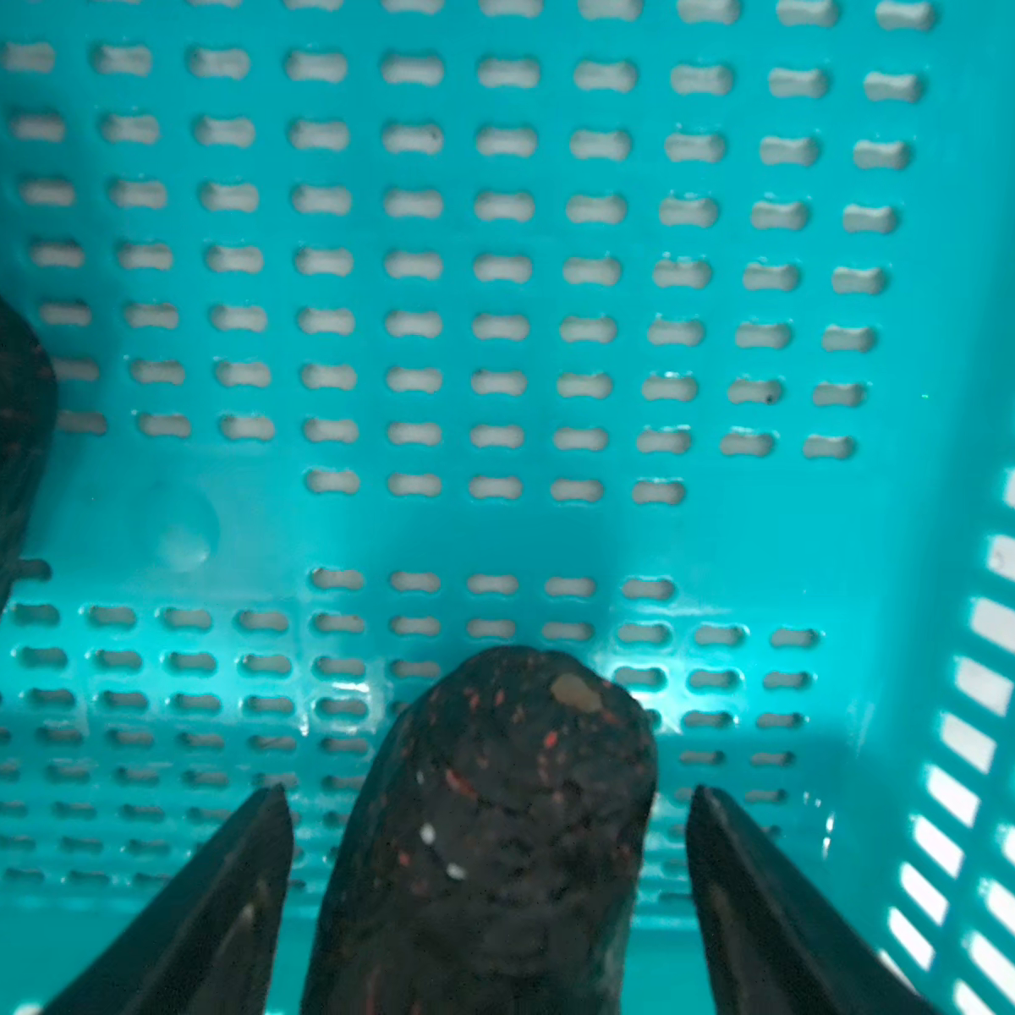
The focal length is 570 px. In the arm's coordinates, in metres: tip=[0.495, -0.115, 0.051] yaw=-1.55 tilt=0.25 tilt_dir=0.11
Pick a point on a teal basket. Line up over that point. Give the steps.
Teal basket: at (754, 350)
Spot straight below the gripper: (489, 830)
Gap right in the picture: about 0.046 m
Gap up in the picture: about 0.072 m
Picture right, in the arm's axes = (cos(yaw), sin(yaw)) = (cos(-1.55), sin(-1.55)) = (0.021, -1.000)
Picture up, in the arm's axes = (-sin(yaw), cos(yaw)) = (1.000, 0.021)
Move = gap right * picture right + gap up * picture up = 0.046 * (0.021, -1.000) + 0.072 * (1.000, 0.021) = (0.073, -0.044) m
Goal = tip + move = (0.495, -0.115) + (0.073, -0.044) = (0.568, -0.159) m
Distance to move = sqrt(0.073^2 + (-0.044)^2) = 0.085 m
Lined up before moving (within 0.02 m)? 0.085 >= 0.02, so no
